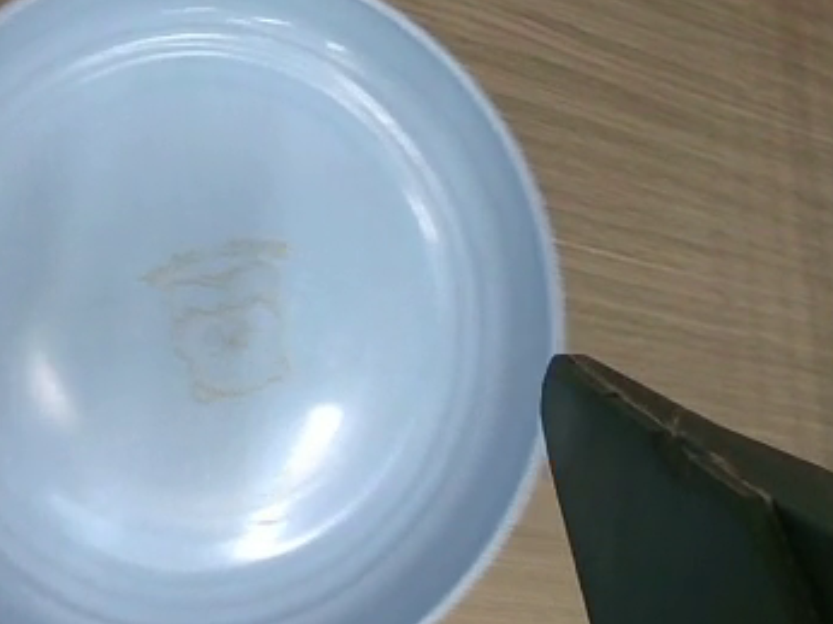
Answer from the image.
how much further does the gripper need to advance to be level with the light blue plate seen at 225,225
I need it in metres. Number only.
0.099

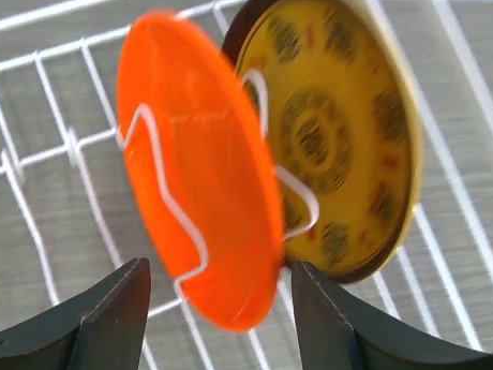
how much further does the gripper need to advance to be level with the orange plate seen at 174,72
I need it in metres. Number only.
0.079

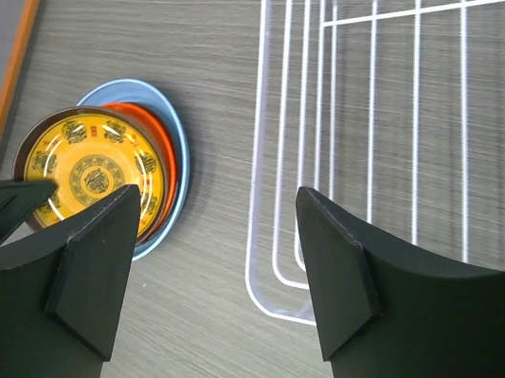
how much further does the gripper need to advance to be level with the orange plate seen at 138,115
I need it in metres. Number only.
0.193

